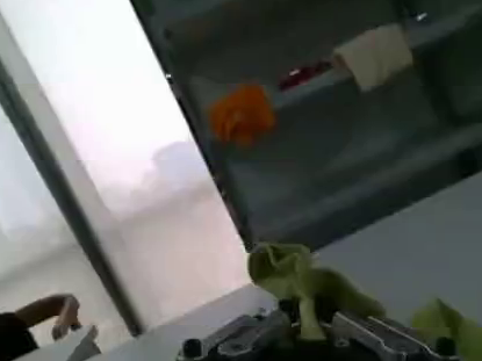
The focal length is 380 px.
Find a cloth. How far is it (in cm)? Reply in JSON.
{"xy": [376, 55], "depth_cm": 115.7}
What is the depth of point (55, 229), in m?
1.71
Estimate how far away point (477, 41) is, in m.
1.51
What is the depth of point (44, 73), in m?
1.59
